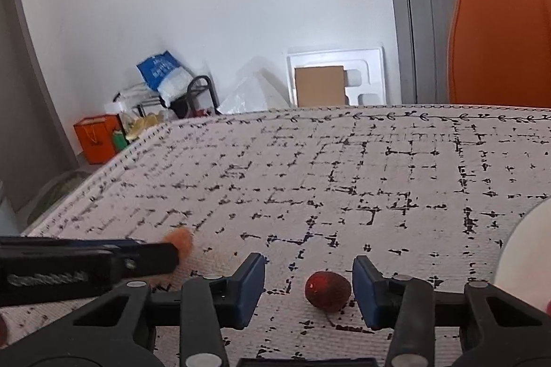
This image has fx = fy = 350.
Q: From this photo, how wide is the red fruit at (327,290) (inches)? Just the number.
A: 1.0
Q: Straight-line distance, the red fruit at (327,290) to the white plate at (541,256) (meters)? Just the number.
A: 0.119
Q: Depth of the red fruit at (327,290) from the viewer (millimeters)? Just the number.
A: 177
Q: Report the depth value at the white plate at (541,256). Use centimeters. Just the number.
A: 15.5
